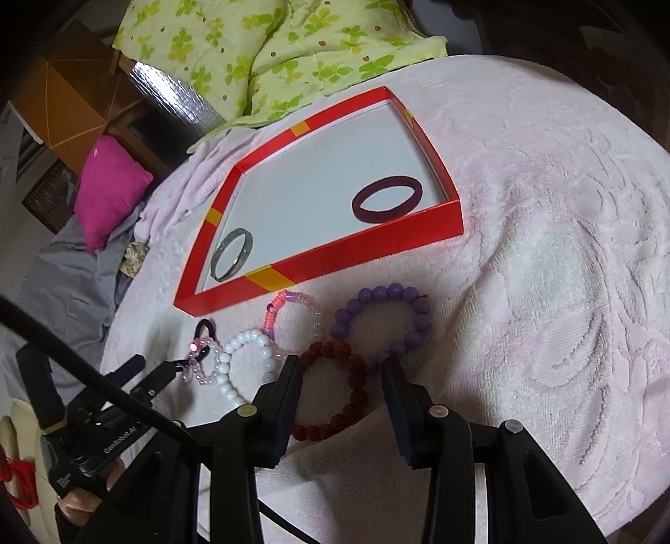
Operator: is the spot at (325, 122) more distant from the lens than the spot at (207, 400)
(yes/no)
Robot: Yes.
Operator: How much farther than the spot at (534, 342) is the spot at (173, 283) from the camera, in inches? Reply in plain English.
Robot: The extra depth of the spot at (173, 283) over the spot at (534, 342) is 9.5 in.
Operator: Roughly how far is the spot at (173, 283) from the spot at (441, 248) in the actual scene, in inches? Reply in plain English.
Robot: The Euclidean distance from the spot at (173, 283) to the spot at (441, 248) measures 14.7 in.
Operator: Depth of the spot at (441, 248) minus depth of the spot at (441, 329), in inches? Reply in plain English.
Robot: The depth gap between the spot at (441, 329) and the farther spot at (441, 248) is 0.8 in.
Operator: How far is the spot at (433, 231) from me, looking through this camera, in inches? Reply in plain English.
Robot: Relative to the camera, the spot at (433, 231) sits at a depth of 5.7 in.
